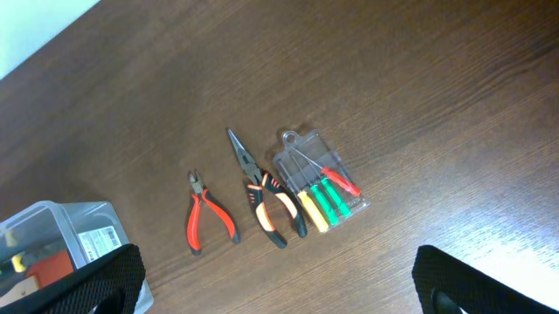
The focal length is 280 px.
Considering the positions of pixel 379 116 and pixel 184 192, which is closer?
pixel 379 116

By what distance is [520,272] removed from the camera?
31.7 centimetres

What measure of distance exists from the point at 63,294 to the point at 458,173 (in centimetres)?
37.7

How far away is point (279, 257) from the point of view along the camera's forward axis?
0.37 meters

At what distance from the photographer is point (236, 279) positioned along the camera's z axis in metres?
0.38

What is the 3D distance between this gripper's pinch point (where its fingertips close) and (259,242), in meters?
0.29

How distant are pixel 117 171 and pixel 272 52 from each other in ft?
0.92

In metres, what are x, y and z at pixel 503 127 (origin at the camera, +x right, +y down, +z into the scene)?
(0.264, -0.033, 0.327)

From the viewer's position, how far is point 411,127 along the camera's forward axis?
0.34 meters

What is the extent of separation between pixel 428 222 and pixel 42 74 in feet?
1.97

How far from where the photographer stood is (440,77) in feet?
1.12

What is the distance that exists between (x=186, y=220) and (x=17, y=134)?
1.039ft

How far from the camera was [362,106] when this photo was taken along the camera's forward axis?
0.36m

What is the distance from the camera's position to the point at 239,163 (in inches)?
14.95

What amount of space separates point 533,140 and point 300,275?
12.39 inches

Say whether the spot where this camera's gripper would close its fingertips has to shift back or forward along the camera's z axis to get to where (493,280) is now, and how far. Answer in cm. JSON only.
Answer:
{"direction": "back", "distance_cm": 2.7}

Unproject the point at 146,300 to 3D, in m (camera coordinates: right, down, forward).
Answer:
(-0.182, 0.202, 0.391)

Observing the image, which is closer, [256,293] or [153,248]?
[256,293]

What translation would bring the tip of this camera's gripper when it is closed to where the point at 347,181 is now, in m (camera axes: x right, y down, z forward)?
(0.086, -0.003, 0.251)

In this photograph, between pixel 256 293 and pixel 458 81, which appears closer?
pixel 458 81

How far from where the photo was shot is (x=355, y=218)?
35.1cm

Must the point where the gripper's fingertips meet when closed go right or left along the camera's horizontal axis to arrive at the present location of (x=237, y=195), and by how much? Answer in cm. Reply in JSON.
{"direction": "left", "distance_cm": 5.3}

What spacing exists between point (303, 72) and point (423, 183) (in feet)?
0.67

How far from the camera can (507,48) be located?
1.081 ft

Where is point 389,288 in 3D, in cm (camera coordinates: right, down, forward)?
(13.6, 16.1, 34.1)
